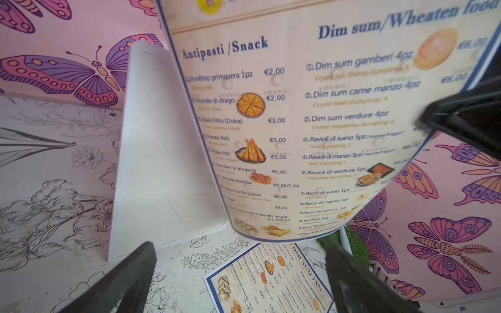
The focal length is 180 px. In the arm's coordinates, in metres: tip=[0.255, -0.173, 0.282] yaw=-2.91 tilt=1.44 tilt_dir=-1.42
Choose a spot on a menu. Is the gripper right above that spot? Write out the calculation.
Menu: pixel (268, 281)
Spot straight below the gripper: below the image
Offset right in the image ~ 0.225 m
Offset up in the image ~ 0.117 m
Image right, in the arm's axes = (cos(yaw), sin(yaw)) = (cos(-2.91), sin(-2.91)) = (-0.973, -0.230)
Image up, in the arm's axes = (-sin(yaw), cos(yaw)) = (0.230, -0.973)
Move = offset right * image right + offset up * image up = 0.225 * (-0.973, -0.230) + 0.117 * (0.230, -0.973) = (-0.192, -0.166) m
New position = tip + move = (0.255, -0.173) + (-0.192, -0.166) = (0.063, -0.339) m
Distance to move = sqrt((-0.192)**2 + (-0.166)**2) = 0.254 m
Lined up (within 0.02 m)? 0.254 >= 0.02, so no
